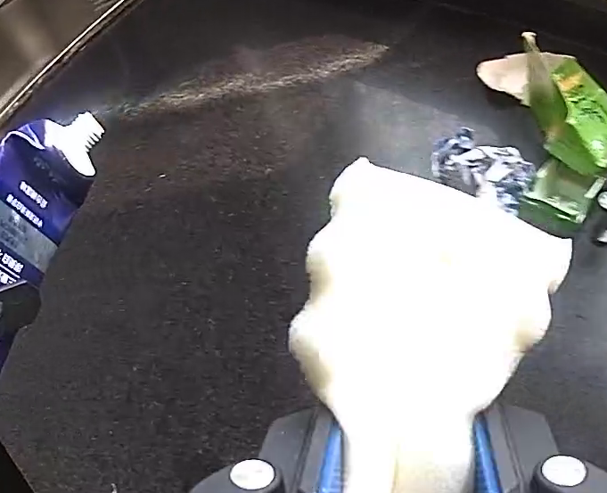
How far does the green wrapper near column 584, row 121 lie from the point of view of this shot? Roughly 27.4 centimeters
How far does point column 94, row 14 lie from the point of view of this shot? Roughly 65.4 centimeters
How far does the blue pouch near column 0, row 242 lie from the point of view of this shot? Roughly 19.5 centimeters
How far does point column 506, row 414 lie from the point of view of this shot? Roughly 9.1 centimeters
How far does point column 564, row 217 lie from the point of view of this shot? Roughly 26.5 centimeters
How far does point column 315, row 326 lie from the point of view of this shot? Roughly 10.5 centimeters
